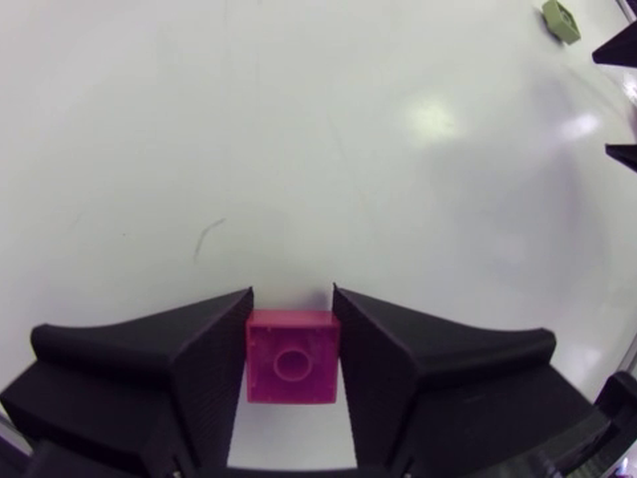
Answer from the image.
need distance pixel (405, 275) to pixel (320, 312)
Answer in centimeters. My estimate is 4.3 centimeters.
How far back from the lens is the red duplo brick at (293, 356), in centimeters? The camera is 9.5 centimeters from the red duplo brick at (293, 356).
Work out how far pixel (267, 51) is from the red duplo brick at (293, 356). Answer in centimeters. It comes to 12.4 centimeters.
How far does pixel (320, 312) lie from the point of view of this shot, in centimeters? Roughly 10.7 centimeters from the viewpoint.
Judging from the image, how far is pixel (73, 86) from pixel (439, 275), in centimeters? Just about 19.8 centimeters.
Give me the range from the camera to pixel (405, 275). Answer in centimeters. Its depth is about 12.6 centimeters.
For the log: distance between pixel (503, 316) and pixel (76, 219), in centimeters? I'd say 21.6 centimeters.
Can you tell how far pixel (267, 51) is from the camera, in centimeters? It's roughly 11.3 centimeters from the lens.
